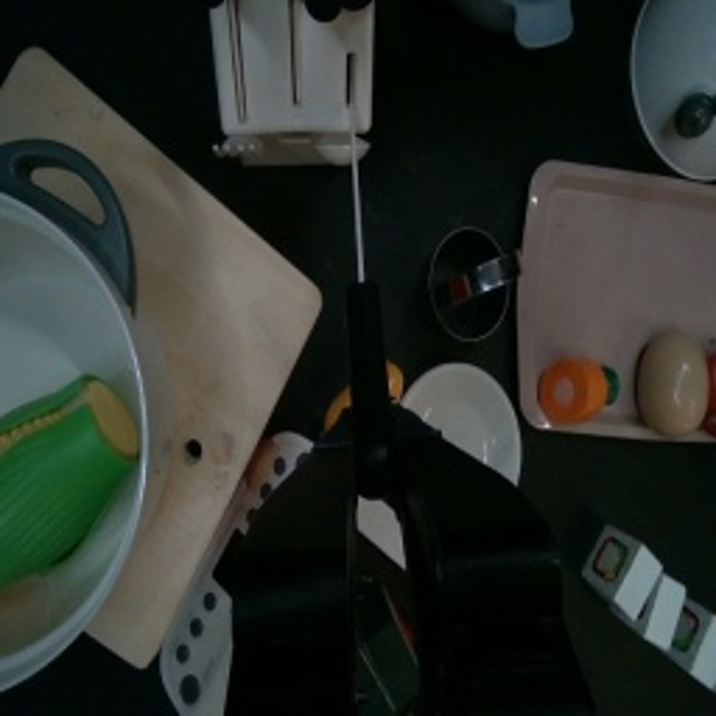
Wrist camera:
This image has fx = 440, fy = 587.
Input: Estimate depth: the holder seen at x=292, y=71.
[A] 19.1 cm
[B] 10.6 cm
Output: [A]
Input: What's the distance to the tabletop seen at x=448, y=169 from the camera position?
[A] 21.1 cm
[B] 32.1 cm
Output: [B]
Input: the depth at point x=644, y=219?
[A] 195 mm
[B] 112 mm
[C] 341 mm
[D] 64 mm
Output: [C]
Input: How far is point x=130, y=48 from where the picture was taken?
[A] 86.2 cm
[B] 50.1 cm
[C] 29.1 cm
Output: [C]
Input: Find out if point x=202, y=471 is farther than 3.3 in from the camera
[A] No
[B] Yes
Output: [B]
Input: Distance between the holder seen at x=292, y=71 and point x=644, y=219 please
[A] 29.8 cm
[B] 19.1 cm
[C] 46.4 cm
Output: [A]
